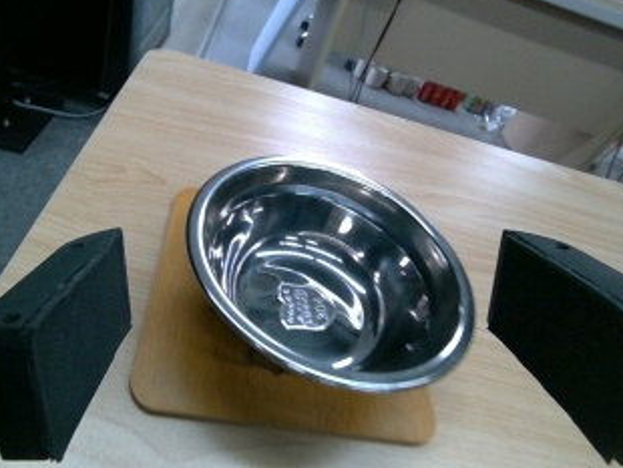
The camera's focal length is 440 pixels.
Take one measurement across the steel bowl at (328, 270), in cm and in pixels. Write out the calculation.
Actual span ≈ 12.9 cm
Edge pixels: (191, 205), (466, 343)
Apparent span = sqrt((466 - 191)^2 + (343 - 205)^2) = 308 px
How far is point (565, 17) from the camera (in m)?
1.416
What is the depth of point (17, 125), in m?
1.265
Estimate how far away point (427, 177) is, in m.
0.377
